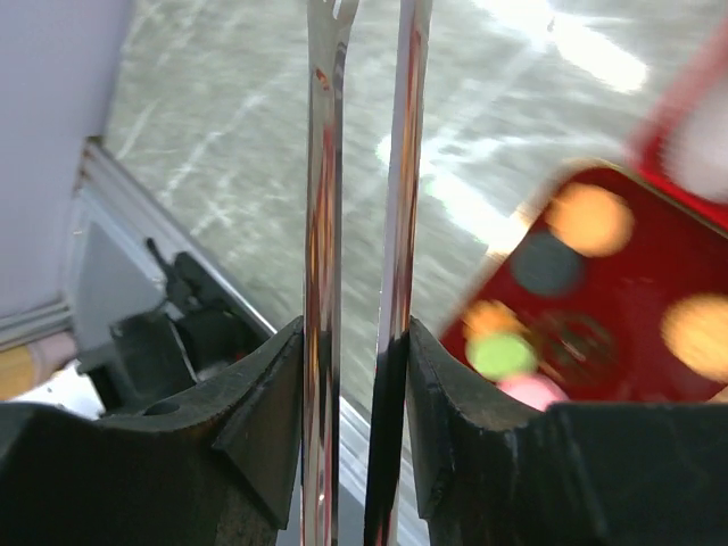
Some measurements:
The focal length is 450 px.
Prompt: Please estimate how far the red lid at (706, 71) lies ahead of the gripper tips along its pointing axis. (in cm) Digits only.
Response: 16.3

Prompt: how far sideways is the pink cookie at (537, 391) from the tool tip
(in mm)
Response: right: 126

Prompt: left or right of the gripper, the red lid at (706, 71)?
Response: right

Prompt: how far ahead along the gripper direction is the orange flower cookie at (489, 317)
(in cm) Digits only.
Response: 10.9

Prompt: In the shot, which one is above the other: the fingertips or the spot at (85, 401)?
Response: the fingertips

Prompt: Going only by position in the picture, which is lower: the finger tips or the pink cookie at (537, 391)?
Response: the pink cookie at (537, 391)

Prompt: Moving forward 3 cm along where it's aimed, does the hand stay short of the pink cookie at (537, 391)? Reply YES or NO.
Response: YES

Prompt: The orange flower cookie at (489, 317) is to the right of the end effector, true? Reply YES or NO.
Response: YES

